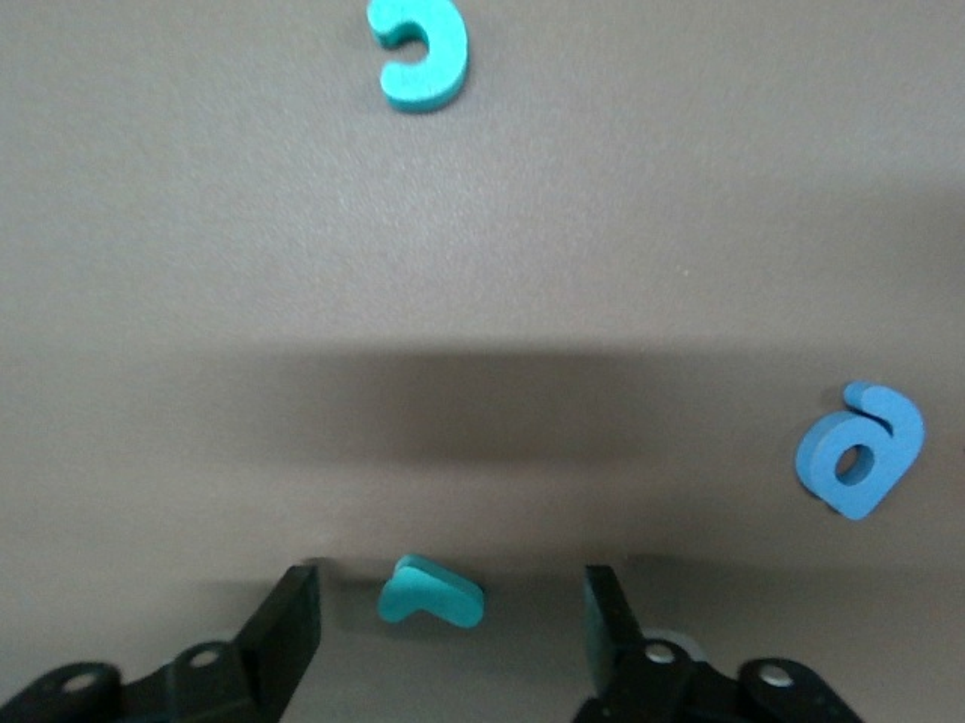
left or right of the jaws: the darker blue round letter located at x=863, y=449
right
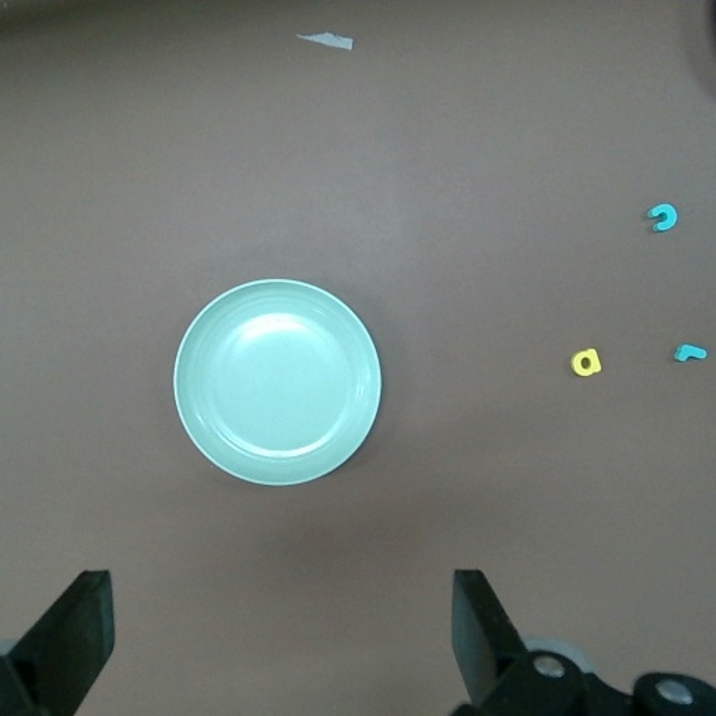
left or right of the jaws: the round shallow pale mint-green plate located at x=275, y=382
left
